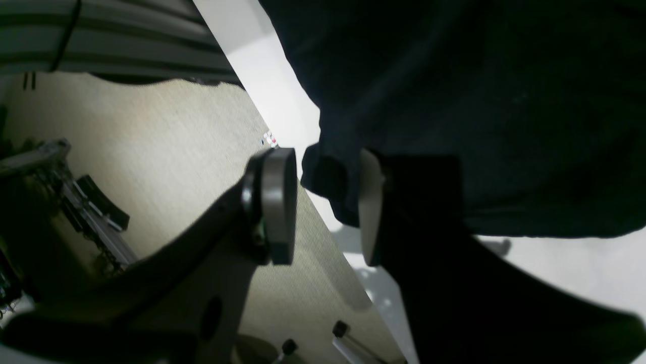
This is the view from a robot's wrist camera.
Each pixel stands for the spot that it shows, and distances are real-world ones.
measured distance the spot at pixel column 633, row 64 to the spot at pixel column 99, row 32: 34 cm
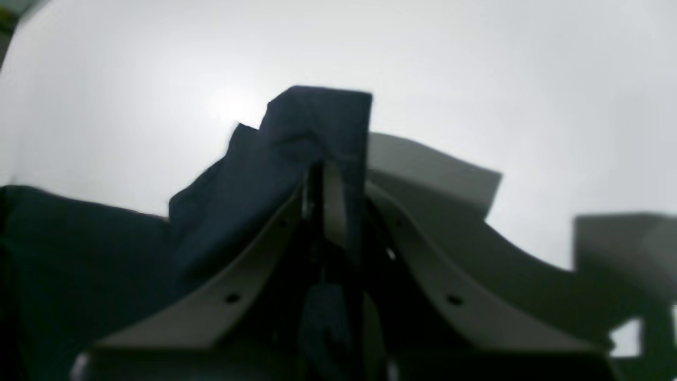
measured distance the spot at pixel column 639, row 78 to the spot at pixel column 394, row 55: 11 cm
